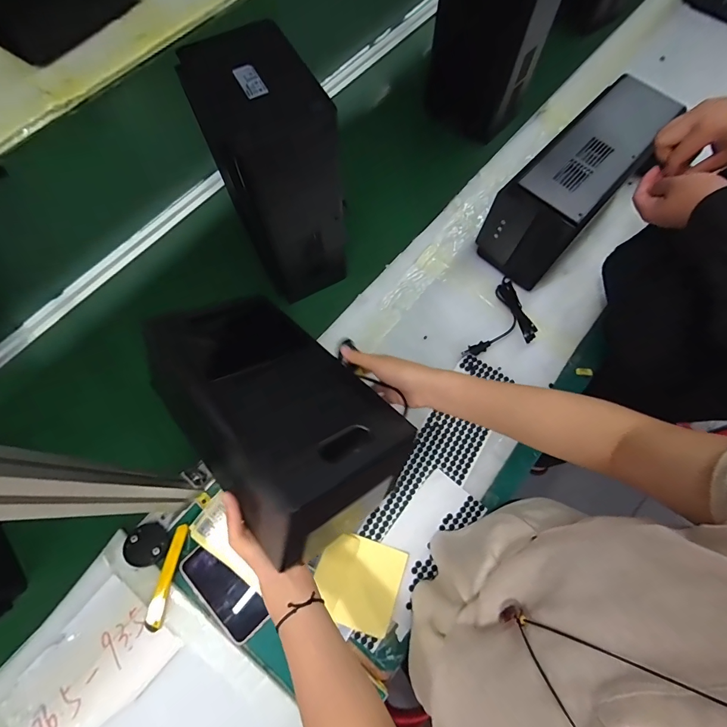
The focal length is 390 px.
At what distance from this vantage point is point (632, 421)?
38.1 cm

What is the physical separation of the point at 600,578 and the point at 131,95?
1418mm

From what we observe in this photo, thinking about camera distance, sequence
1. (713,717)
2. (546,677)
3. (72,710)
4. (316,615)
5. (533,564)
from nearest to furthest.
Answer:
(713,717)
(546,677)
(533,564)
(316,615)
(72,710)

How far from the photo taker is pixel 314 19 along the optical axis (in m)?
1.312

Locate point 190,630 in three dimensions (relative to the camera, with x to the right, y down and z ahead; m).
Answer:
(-0.251, 0.388, 0.561)

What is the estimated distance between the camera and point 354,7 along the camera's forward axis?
4.242 ft

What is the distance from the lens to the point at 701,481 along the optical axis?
26.8 centimetres

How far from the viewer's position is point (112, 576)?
1.867ft

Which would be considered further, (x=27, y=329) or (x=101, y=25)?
(x=101, y=25)

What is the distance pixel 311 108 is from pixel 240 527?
503 millimetres

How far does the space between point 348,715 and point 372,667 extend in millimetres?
240

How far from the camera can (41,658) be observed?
0.541m

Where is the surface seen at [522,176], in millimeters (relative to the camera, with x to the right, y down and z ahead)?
(244, -286, 592)

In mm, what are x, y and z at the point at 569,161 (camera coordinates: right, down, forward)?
(335, -329, 628)

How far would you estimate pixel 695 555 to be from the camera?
0.208 metres

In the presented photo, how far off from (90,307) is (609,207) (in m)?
1.118

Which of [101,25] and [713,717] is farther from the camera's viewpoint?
[101,25]

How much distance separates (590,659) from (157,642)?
0.584m

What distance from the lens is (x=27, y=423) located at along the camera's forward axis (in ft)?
2.321

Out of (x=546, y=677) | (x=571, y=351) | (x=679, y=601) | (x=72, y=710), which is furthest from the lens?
(x=571, y=351)

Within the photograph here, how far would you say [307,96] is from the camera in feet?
1.496

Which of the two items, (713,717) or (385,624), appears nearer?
(713,717)

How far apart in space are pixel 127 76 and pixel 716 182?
1.283 meters
